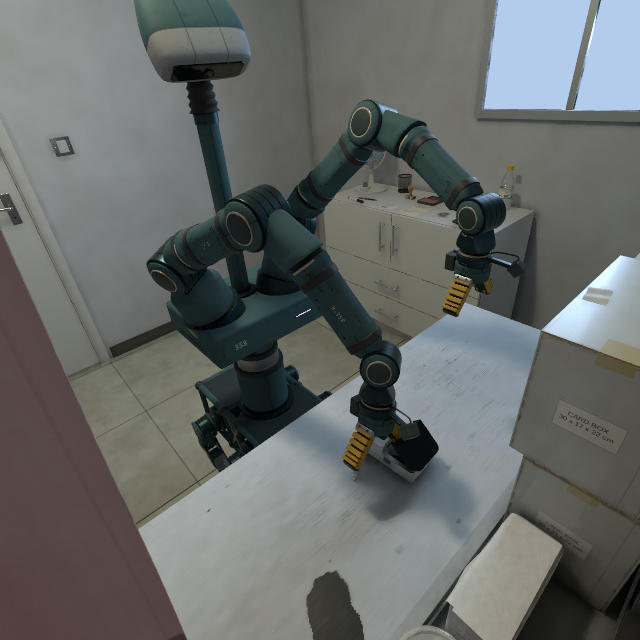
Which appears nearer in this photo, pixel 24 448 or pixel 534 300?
pixel 24 448

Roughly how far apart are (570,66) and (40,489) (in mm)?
2195

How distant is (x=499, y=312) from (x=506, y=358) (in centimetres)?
115.6

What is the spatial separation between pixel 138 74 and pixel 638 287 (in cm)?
242.4

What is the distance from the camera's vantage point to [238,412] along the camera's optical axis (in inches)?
57.75

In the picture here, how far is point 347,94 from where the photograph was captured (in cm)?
255.4

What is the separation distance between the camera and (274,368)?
1249 millimetres

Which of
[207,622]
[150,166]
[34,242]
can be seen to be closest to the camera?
[207,622]

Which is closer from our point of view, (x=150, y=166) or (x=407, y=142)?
(x=407, y=142)

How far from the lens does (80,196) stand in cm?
210.2

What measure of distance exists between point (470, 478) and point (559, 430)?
0.310 m

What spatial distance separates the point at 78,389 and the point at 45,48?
5.696ft

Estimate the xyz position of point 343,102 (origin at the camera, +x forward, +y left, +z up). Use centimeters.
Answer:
(260.4, -15.6, 144.7)

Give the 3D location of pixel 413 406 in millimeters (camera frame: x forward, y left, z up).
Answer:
(979, -234, -216)

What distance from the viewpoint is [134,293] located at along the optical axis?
8.154ft

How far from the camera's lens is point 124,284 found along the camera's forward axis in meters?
2.424

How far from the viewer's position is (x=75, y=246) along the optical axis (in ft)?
7.125

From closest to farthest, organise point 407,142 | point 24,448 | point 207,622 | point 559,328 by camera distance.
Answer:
1. point 24,448
2. point 559,328
3. point 207,622
4. point 407,142

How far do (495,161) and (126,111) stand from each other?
197.1cm

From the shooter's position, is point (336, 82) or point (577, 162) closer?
point (577, 162)

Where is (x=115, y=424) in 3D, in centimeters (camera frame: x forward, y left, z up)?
(203.7, 106.4, -54.4)

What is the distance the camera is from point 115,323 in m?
2.474

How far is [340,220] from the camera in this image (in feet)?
7.912
